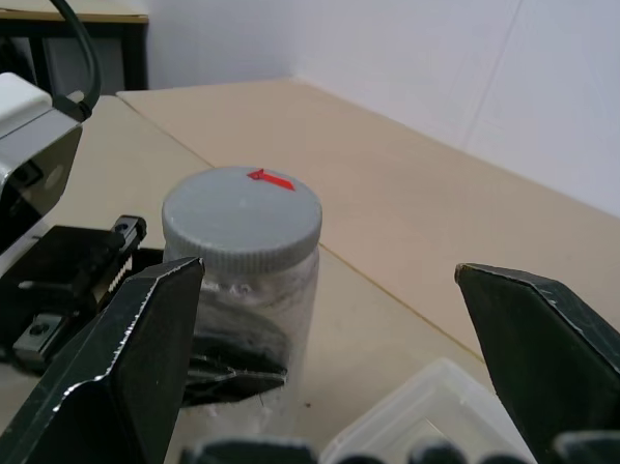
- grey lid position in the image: 243,218
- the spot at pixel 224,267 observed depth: 113 mm
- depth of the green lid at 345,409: Not visible
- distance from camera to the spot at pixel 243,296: 119 mm
